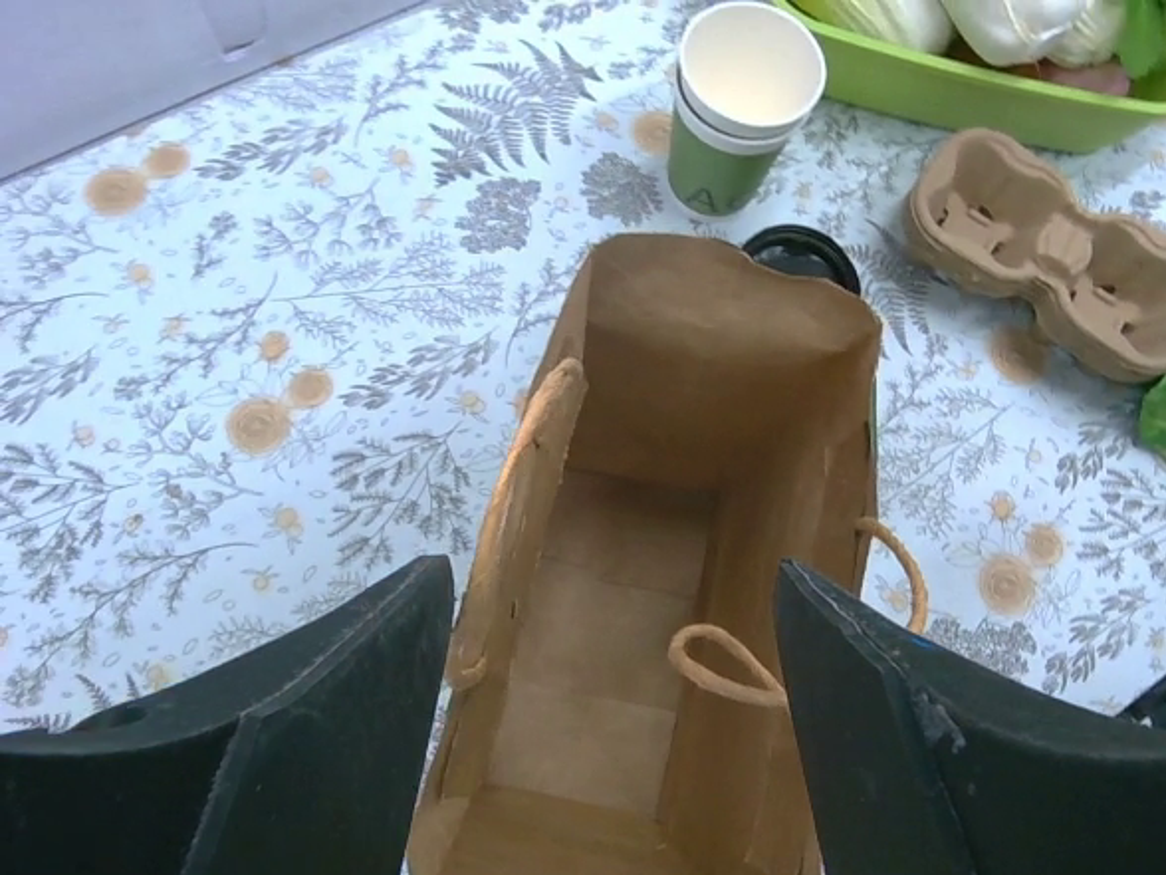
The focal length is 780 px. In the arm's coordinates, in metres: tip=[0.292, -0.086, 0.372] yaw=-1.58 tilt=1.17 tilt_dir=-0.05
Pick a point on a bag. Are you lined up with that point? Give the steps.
Bag: at (615, 804)
Where the gripper would land if it went straight down: (559, 673)
Error right in the picture ≈ 0.035 m
Error up in the picture ≈ -0.073 m
Picture right, in the arm's axes = (cos(yaw), sin(yaw)) = (cos(-1.58), sin(-1.58)) = (-0.009, -1.000)
Picture up, in the arm's axes = (-sin(yaw), cos(yaw)) = (1.000, -0.009)
Move = error right · picture right + error up · picture up = 0.035 · (-0.009, -1.000) + (-0.073) · (1.000, -0.009) = (-0.073, -0.034) m
Goal = tip + move = (0.292, -0.086) + (-0.073, -0.034) = (0.219, -0.120) m
Length of the move = √((-0.073)² + (-0.034)²) = 0.081 m
Lined up (within 0.02 m)? 0.081 ≥ 0.02, so no
